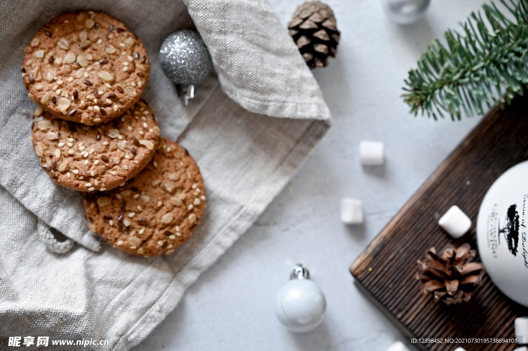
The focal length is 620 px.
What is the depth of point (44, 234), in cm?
36.0
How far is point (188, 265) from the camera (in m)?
0.384
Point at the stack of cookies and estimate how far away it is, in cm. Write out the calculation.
Position in the image: (108, 133)
Endpoints: (53, 19), (169, 254)
Apparent size = √((169 − 53)² + (254 − 19)²) = 262 px
True size ≈ 14.7 cm
Depth = focal length × true size ÷ apparent size = 620 × 14.7 ÷ 262 = 34.8 cm
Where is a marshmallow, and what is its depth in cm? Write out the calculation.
Position in the image: (455, 222)
Endpoints: (445, 213), (466, 232)
Apparent size = √((466 − 445)² + (232 − 213)²) = 28 px
True size ≈ 1.7 cm
Depth = focal length × true size ÷ apparent size = 620 × 1.7 ÷ 28 = 37.6 cm
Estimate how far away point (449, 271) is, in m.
0.355
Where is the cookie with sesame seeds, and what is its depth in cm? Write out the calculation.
Position in the image: (85, 67)
Endpoints: (22, 63), (149, 71)
Apparent size = √((149 − 22)² + (71 − 63)²) = 127 px
True size ≈ 7.1 cm
Depth = focal length × true size ÷ apparent size = 620 × 7.1 ÷ 127 = 34.7 cm
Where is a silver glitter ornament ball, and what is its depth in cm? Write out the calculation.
Position in the image: (185, 58)
Endpoints: (174, 32), (197, 84)
Apparent size = √((197 − 174)² + (84 − 32)²) = 57 px
True size ≈ 3.3 cm
Depth = focal length × true size ÷ apparent size = 620 × 3.3 ÷ 57 = 35.9 cm
